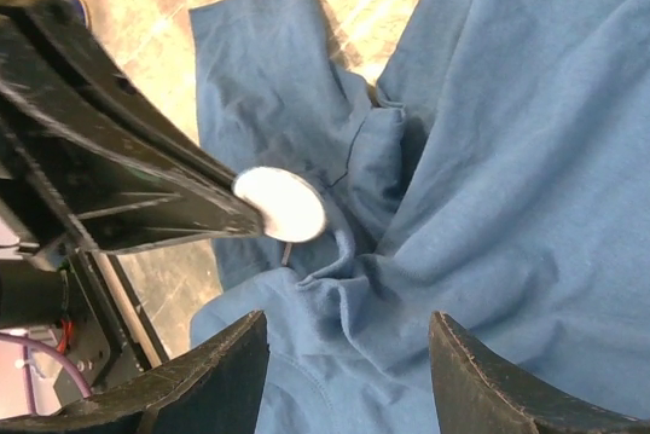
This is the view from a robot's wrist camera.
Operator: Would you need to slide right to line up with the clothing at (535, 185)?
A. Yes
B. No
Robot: A
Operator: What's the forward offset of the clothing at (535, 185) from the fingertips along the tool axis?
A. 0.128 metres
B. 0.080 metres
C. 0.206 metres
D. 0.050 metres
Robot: B
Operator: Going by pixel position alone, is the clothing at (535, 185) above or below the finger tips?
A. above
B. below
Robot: A
